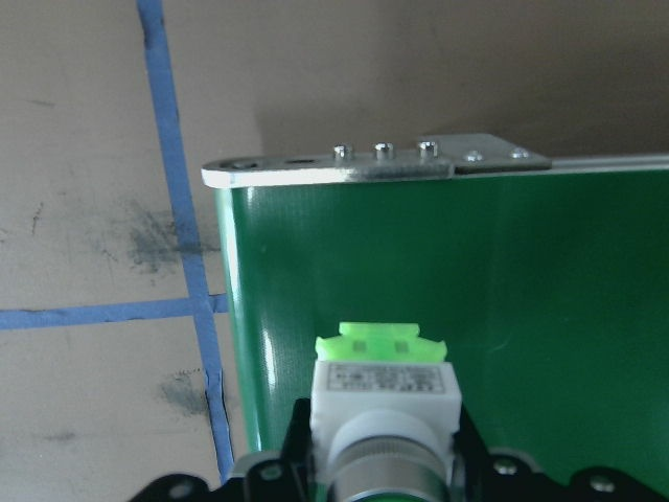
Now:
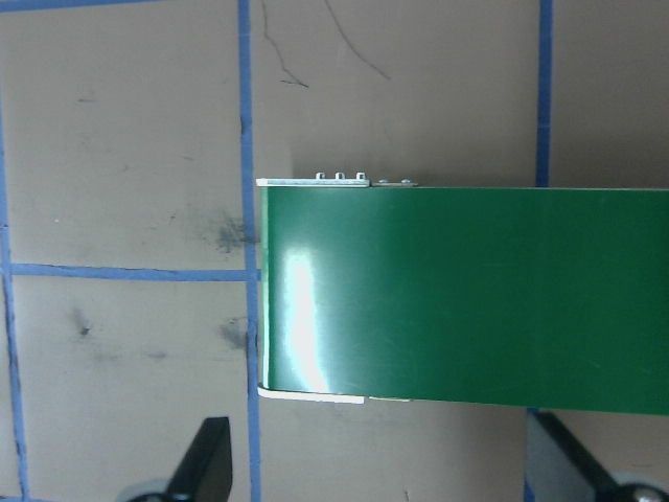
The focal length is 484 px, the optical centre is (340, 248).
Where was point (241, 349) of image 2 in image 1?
[201, 415]
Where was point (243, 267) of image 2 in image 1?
[184, 293]
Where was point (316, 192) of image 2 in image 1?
[336, 195]
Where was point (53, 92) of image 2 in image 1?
out of view
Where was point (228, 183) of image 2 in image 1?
[133, 148]
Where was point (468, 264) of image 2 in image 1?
[631, 306]
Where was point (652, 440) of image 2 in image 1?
out of view
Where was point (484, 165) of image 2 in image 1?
[608, 94]
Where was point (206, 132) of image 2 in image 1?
[70, 46]
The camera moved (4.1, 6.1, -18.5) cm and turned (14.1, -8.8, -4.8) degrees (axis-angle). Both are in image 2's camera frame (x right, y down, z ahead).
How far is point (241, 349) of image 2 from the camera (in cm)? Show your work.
In image 1: (201, 415)
Lens distortion: small
With the camera's turn undone = (201, 415) rotated by (-14.1, 8.8, 4.8) degrees = (247, 544)
Shift in y = 544 - 349 = 195 px
Pixels from centre = 544 - 248 = 296 px
Depth = (focal length · move down - pixels from centre · move ahead) / shift = (484 · 6.1 - 296 · (-18.5)) / 195 = (2952.4 - (-5476)) / 195 = 8428.4 / 195 = 43.2 cm
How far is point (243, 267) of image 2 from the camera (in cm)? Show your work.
In image 1: (184, 293)
Lens distortion: small
With the camera's turn undone = (184, 293) rotated by (-14.1, 8.8, 4.8) degrees = (249, 404)
Shift in y = 404 - 267 = 137 px
Pixels from centre = 404 - 248 = 156 px
Depth = (focal length · move down - pixels from centre · move ahead) / shift = (484 · 6.1 - 156 · (-18.5)) / 137 = (2952.4 - (-2886)) / 137 = 5838.4 / 137 = 42.6 cm
